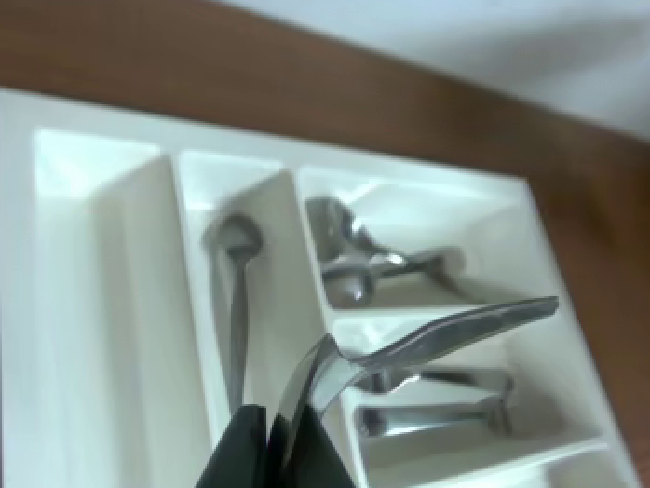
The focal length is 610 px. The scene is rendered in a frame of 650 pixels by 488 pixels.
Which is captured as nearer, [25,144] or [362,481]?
[25,144]

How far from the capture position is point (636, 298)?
2.244ft

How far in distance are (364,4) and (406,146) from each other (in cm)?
13.0

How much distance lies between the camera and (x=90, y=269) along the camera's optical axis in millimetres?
321

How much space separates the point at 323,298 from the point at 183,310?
86mm

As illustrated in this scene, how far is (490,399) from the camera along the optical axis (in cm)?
47.3

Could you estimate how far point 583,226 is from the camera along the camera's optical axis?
68.3 centimetres

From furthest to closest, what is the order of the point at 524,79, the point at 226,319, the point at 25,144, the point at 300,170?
1. the point at 524,79
2. the point at 300,170
3. the point at 226,319
4. the point at 25,144

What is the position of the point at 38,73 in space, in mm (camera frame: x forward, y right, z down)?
(354, -176, -104)

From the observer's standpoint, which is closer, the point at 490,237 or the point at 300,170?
the point at 300,170

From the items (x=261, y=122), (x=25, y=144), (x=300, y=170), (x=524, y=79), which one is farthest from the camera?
(x=524, y=79)

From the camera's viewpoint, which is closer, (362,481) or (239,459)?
(239,459)

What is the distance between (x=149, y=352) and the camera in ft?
1.038

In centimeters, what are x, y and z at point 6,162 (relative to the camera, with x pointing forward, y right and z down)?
(27.0, -14.9, -3.8)

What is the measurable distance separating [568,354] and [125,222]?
1.170ft

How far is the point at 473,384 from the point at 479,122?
299 mm

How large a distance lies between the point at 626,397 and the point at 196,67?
1.612ft

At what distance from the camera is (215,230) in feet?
1.256

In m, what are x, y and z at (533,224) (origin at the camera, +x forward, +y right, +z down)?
(0.529, 0.177, -0.017)

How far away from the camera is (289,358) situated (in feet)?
1.169

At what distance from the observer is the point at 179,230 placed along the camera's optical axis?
0.316 m

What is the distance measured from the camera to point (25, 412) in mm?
234

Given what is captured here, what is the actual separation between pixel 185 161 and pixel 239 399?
14.0 centimetres
